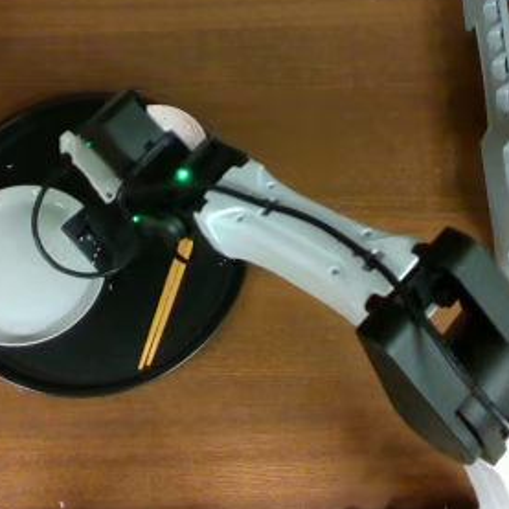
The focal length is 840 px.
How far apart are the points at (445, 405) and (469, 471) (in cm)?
15.4
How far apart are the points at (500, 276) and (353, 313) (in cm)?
9.2
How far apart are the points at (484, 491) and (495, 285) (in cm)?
20.7
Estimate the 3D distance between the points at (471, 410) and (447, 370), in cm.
3.3
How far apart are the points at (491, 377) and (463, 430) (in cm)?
3.7
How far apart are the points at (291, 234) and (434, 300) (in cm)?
10.2
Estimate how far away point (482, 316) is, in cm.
52.9
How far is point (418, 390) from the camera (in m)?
0.483
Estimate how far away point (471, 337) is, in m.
0.522
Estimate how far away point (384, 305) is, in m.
0.491
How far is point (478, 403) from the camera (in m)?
0.501
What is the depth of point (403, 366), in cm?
47.7
